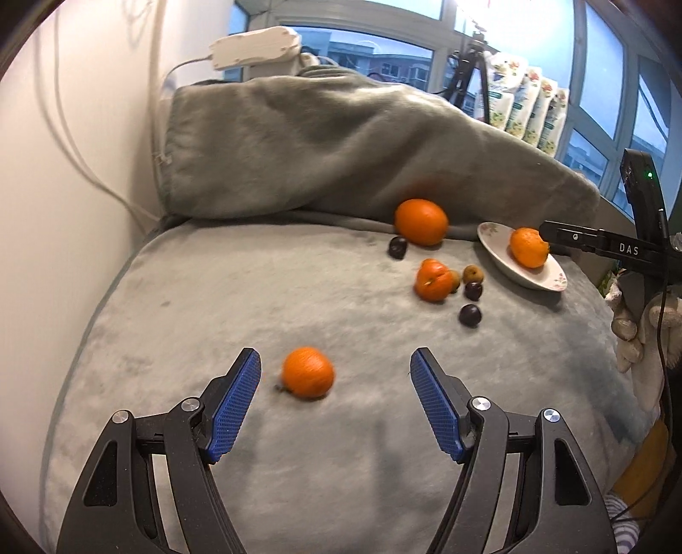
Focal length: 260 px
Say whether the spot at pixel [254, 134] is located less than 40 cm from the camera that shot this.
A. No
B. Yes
B
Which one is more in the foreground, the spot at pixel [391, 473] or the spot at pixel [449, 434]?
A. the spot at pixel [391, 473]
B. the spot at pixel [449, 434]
B
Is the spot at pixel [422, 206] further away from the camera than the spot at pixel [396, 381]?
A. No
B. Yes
B
